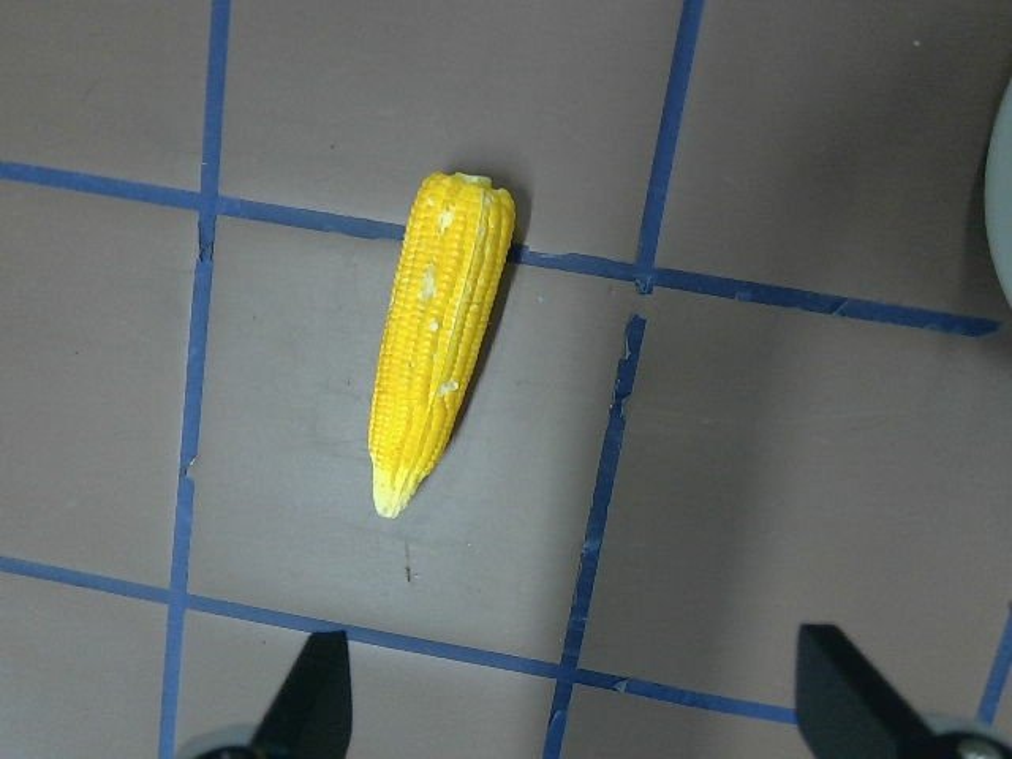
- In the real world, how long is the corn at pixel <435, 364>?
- approximately 18.5cm
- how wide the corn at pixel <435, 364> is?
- approximately 4.9cm
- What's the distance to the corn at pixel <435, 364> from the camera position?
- approximately 35.9cm
